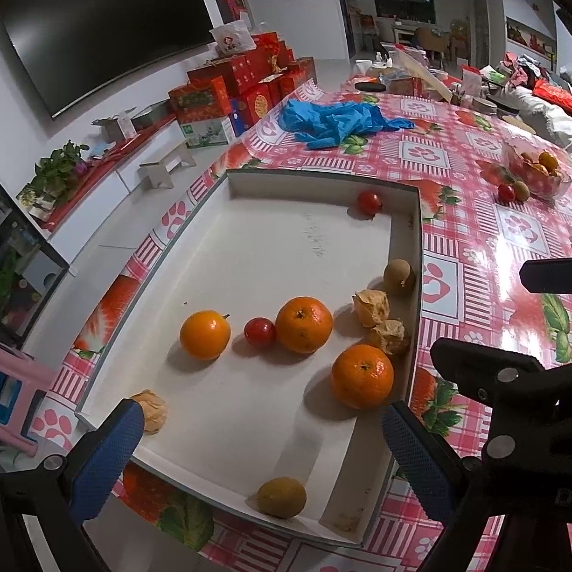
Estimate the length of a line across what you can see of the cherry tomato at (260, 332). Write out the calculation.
Real span ≈ 2.1 cm
Edge pixels: (260, 317), (260, 348)
Span in pixels = 348 − 317 = 31 px
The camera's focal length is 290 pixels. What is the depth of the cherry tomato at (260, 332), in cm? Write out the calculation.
Distance = focal length × real span / span in pixels = 290 × 2.1 / 31 = 19.6 cm
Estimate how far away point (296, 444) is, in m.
0.170
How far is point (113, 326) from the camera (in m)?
0.237
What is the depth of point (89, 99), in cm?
112.3
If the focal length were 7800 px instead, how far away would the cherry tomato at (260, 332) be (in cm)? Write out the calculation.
Distance = focal length × real span / span in pixels = 7800 × 2.1 / 31 = 528.4 cm
